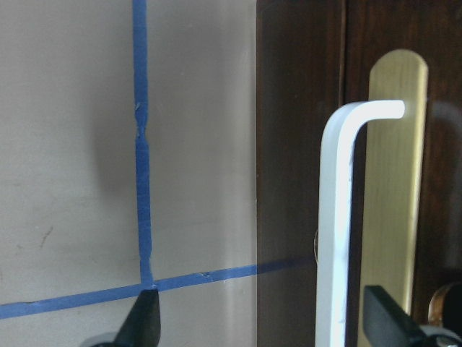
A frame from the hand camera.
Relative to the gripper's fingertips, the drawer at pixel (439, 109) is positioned 2.7 inches right, 3.4 inches up and 0.9 inches back.
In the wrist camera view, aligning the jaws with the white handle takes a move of 1.2 inches right and 1.7 inches up.
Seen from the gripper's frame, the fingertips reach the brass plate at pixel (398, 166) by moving 2.2 inches right, 2.5 inches up and 0.6 inches back.
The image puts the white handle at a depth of 5.4 inches.
